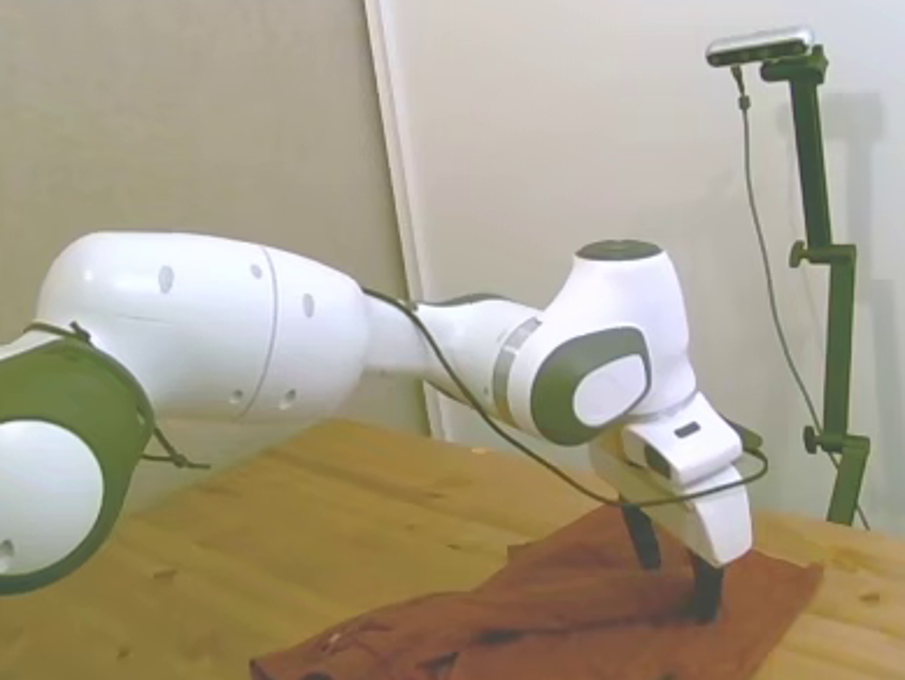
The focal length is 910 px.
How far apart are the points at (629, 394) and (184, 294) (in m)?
0.34
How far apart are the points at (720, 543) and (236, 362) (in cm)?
41.4
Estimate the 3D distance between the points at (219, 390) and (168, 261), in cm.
7.5
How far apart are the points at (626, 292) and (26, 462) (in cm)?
43.5
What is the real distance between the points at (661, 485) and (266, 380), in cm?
38.9
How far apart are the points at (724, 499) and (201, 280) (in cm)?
43.4
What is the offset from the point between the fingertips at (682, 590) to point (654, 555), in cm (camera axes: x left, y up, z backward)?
2.0, 2.5, -2.9
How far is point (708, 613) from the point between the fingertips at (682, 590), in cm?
5.1
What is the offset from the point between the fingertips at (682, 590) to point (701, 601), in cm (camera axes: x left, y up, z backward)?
-0.3, 0.7, 5.6
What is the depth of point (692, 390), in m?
0.74
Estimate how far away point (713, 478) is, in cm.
70.9
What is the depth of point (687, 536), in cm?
74.9
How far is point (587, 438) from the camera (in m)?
0.67
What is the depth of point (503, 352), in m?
0.69
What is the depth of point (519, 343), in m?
0.68
